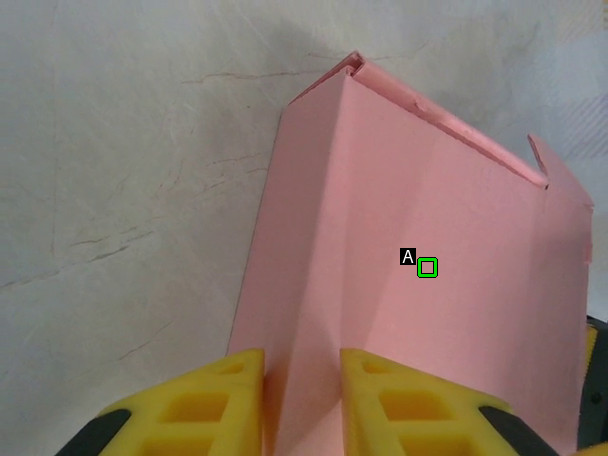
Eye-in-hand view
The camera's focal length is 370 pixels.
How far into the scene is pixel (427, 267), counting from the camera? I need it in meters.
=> 0.117 meters
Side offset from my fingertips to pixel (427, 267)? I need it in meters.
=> 0.040 meters right
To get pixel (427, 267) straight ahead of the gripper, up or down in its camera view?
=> up
